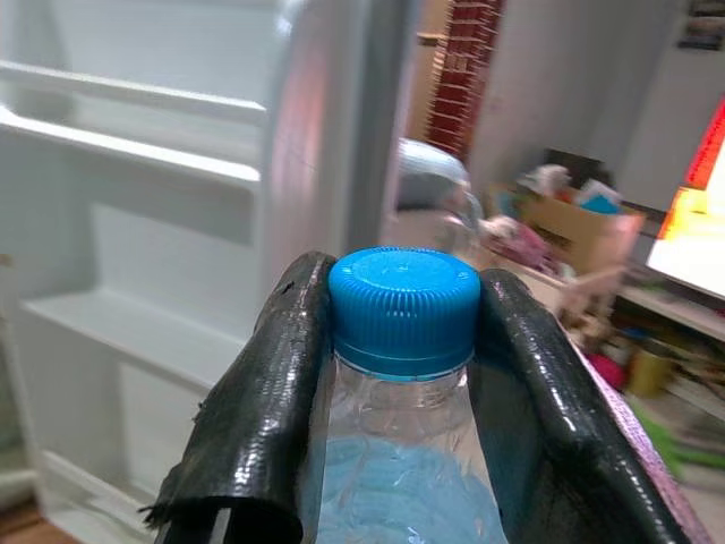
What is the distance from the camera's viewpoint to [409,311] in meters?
0.076

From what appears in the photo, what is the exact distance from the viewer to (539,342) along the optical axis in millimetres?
68

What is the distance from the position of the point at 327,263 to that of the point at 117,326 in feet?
1.550

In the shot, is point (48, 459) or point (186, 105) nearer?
point (186, 105)

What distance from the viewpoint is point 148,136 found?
0.397 m

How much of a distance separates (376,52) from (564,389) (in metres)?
0.325

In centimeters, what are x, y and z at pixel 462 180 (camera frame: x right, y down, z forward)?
(16.3, -14.1, 73.5)

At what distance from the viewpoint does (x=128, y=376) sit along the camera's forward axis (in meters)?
0.601

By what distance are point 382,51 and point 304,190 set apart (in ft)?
0.385

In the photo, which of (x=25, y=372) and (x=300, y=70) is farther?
(x=25, y=372)

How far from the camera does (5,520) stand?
70.7 centimetres

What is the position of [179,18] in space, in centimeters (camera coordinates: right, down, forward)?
(-15.8, -21.6, 39.0)

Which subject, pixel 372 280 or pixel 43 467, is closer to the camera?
pixel 372 280

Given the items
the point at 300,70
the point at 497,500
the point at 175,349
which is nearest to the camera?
the point at 497,500

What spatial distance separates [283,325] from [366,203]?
1.043 ft

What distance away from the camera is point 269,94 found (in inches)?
11.53

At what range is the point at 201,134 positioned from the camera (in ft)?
1.191

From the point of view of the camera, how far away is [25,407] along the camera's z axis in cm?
55.6

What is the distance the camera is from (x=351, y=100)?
0.352 meters

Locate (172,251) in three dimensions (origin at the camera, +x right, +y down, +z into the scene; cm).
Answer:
(-20.0, -1.8, 47.8)

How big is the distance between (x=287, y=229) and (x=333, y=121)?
0.297 feet

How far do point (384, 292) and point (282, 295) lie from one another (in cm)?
1.8

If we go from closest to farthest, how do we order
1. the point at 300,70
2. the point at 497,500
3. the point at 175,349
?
the point at 497,500, the point at 300,70, the point at 175,349
